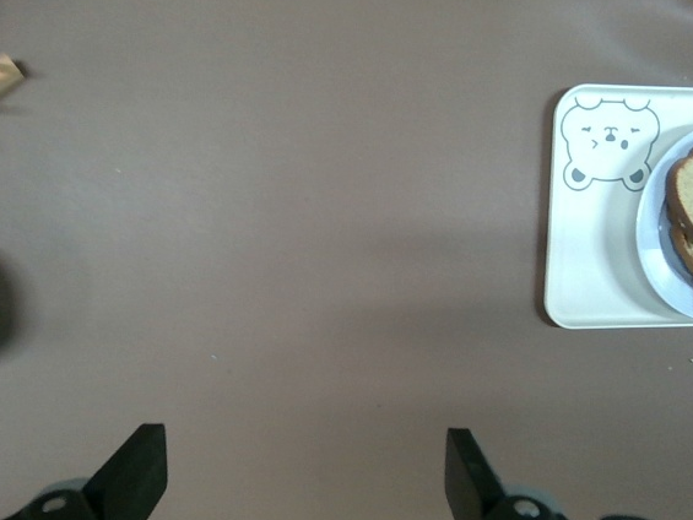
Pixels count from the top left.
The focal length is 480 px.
What distance separates the surface at (286, 15) from the camera? Use centimetres.
Roughly 48.4 centimetres from the viewpoint.
Give the depth of the surface at (353, 4) relative to the camera. Use centimetres.
Estimated at 49.0 centimetres.
What's the distance to the surface at (142, 357) from the camera position? Use centimetres.
Close to 49.8 centimetres.
the surface at (174, 128) further than 74 centimetres from cam
Nope
Estimate how far the surface at (176, 233) lies from the surface at (286, 15) in the physical scene. Use centimetres.
Straight line: 24.9 centimetres.
